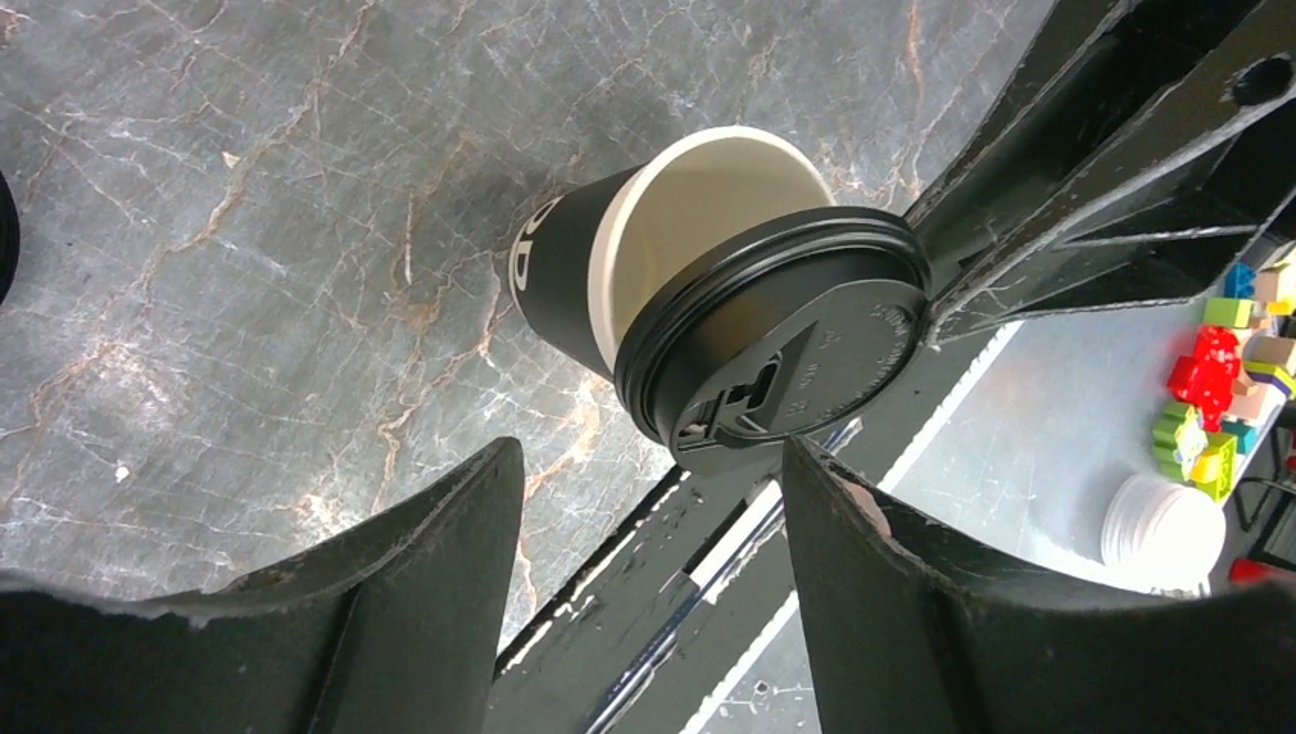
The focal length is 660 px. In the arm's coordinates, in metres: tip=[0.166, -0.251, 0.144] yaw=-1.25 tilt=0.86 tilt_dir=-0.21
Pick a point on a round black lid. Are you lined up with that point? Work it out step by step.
Round black lid: at (6, 266)
Spot straight below the gripper: (480, 366)
Error right in the image ≈ -0.133 m
Error up in the image ≈ 0.042 m
Image right, in the arm's axes = (cos(yaw), sin(yaw)) = (cos(-1.25), sin(-1.25)) = (0.315, -0.949)
Image up, in the arm's axes = (-sin(yaw), cos(yaw)) = (0.949, 0.315)
Move = error right × image right + error up × image up = -0.133 × (0.315, -0.949) + 0.042 × (0.949, 0.315) = (-0.002, 0.139) m
Target = tip + move = (0.166, -0.251) + (-0.002, 0.139) = (0.164, -0.112) m
Length of the move = √((-0.002)² + 0.139²) = 0.139 m
Lined up (within 0.02 m)? 0.139 ≥ 0.02, so no
